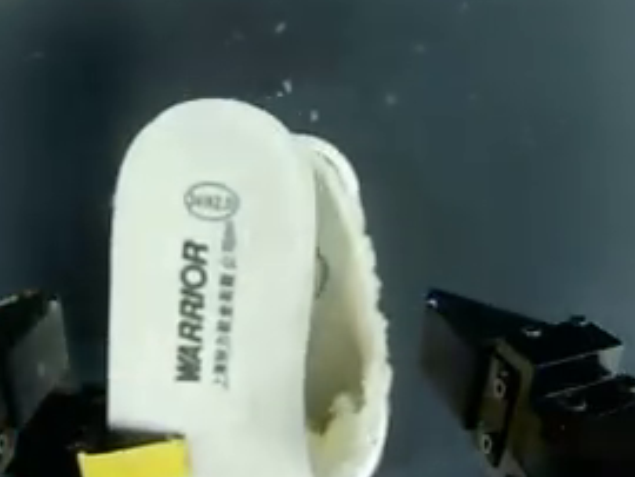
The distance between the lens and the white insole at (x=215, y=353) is 16.3 cm.
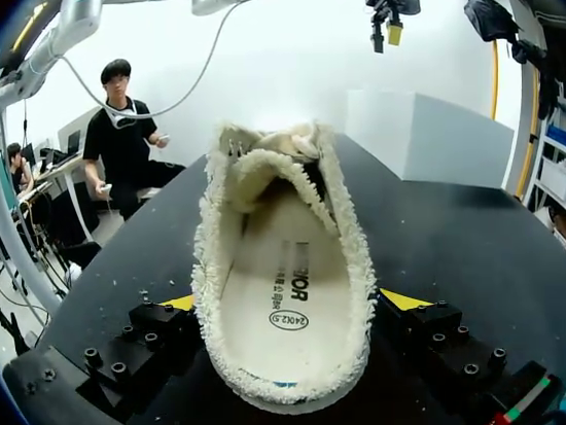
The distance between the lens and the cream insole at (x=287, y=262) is 12.0 cm.
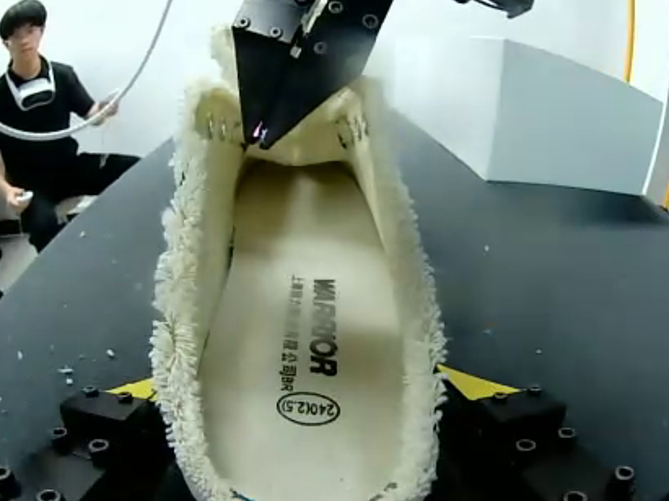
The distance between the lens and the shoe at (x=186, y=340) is 8.2 cm.
